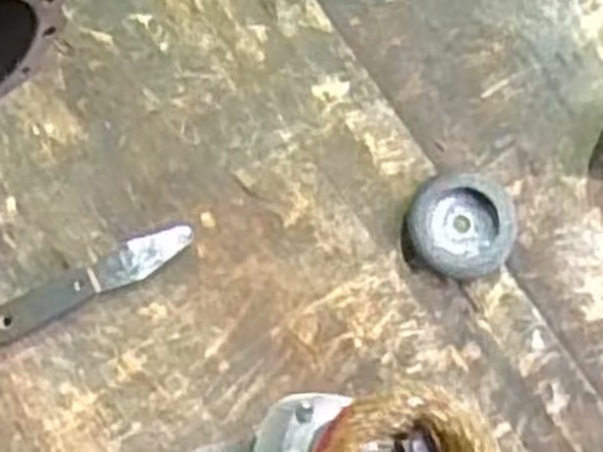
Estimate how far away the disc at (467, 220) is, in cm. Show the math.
Edges: (403, 227), (517, 227)
Actual size ≈ 9.5 cm
Apparent size = 517 - 403 = 114 px
Focal length ≈ 970 px
Depth = focal length * actual size / apparent size = 970 * 9.5 / 114 = 80.8 cm
